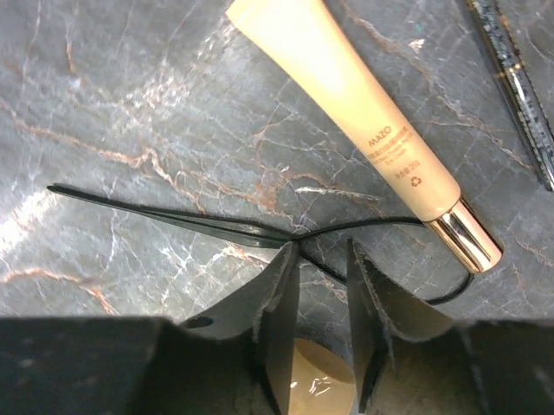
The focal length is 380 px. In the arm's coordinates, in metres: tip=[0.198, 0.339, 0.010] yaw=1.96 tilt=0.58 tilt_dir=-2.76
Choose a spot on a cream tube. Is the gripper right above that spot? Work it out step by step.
Cream tube: at (291, 26)
Where the gripper would land: (322, 247)
Error right in the image ≈ -0.009 m
Error up in the image ≈ 0.080 m
Image right, in the arm's axes = (cos(yaw), sin(yaw)) = (cos(1.96), sin(1.96)) = (-0.379, 0.925)
Image up, in the arm's axes = (-sin(yaw), cos(yaw)) = (-0.925, -0.379)
Move = error right · image right + error up · image up = -0.009 · (-0.379, 0.925) + 0.080 · (-0.925, -0.379) = (-0.071, -0.039) m
Goal = tip + move = (0.198, 0.339) + (-0.071, -0.039) = (0.127, 0.300) m
Distance to move = √((-0.071)² + (-0.039)²) = 0.081 m
Lined up (within 0.02 m)? 0.081 ≥ 0.02, so no
